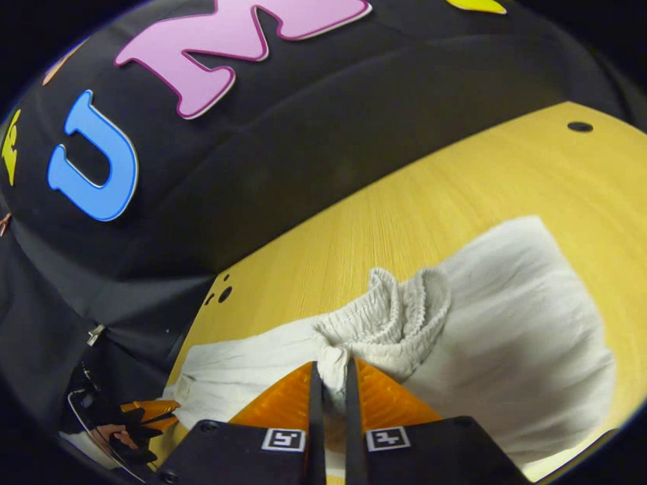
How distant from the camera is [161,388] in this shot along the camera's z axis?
53.1 centimetres

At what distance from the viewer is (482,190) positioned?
25.4 centimetres

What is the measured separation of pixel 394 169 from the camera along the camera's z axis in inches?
16.55

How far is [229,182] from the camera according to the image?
41.8 cm

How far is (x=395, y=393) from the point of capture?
0.087 metres

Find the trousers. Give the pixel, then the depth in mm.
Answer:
(515,326), 117 mm

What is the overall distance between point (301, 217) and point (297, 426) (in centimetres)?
44.6

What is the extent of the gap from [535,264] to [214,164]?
1.530 feet

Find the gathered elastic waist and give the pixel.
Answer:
[395, 320]

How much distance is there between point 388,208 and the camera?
0.355m

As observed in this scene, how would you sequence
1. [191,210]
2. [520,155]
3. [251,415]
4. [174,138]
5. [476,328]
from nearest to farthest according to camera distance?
[251,415]
[476,328]
[520,155]
[174,138]
[191,210]

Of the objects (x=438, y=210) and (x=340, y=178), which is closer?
(x=438, y=210)

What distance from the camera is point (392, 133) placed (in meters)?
0.370

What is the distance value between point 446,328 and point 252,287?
1.249 feet

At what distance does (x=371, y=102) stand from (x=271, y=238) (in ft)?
1.201

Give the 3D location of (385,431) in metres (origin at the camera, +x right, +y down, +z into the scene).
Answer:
(0.020, 0.070, 0.057)

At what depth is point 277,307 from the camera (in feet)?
1.171

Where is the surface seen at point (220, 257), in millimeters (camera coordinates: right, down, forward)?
(-249, 40, 558)

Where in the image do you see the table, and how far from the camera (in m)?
(453,196), 0.283 m

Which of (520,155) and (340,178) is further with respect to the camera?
(340,178)
